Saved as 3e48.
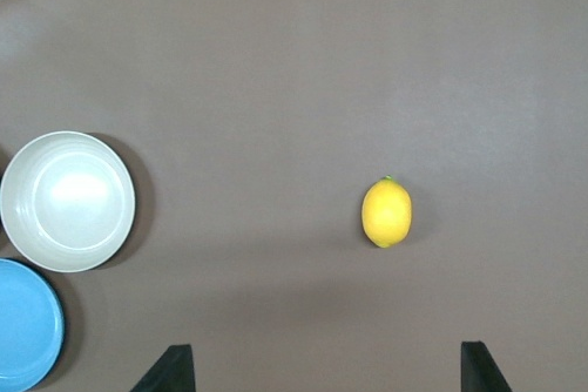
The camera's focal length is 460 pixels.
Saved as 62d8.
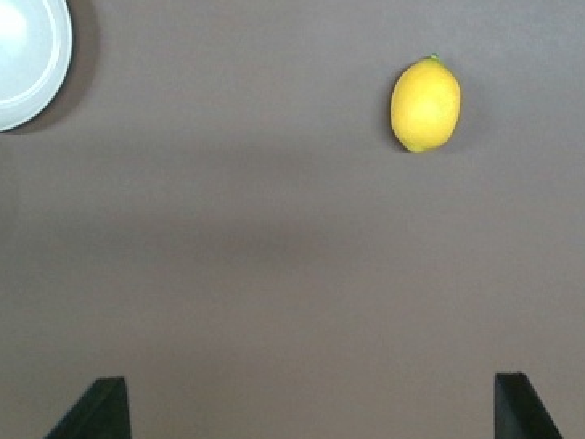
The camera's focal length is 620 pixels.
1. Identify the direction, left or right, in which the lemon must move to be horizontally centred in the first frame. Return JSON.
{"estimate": "left"}
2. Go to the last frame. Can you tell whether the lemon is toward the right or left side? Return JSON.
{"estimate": "right"}
